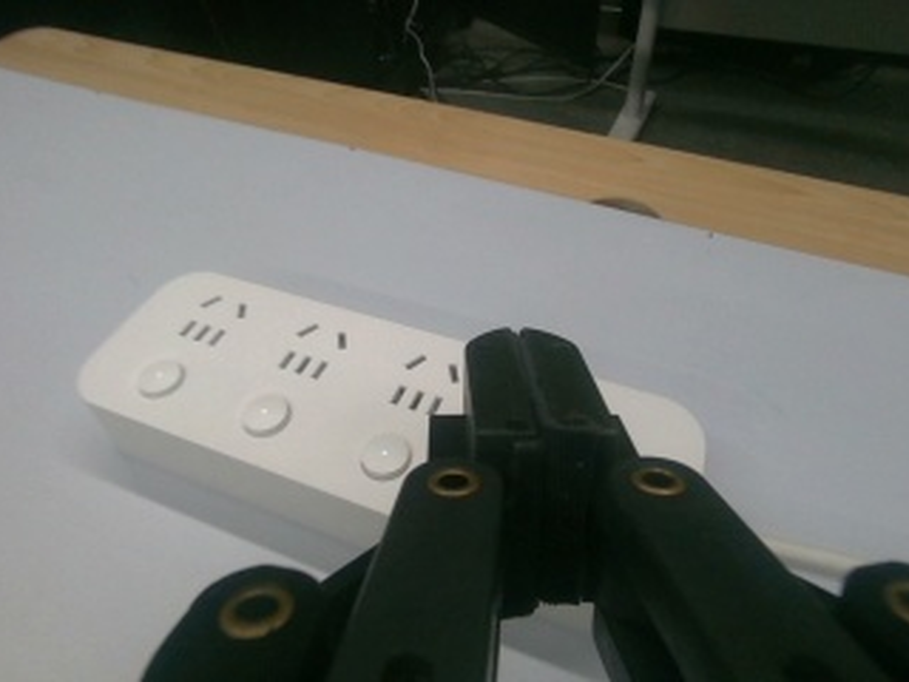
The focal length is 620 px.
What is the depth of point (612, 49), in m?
1.928
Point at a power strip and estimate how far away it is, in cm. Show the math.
Position in the image: (271, 390)
Endpoints: (231, 492), (308, 300)
Span in pixels = √((308 - 231)² + (492 - 300)²) = 207 px
True span ≈ 7.2 cm
Distance = focal length · true span / span in pixels = 620 · 7.2 / 207 = 21.6 cm
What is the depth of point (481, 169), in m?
0.371
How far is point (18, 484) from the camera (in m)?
0.216
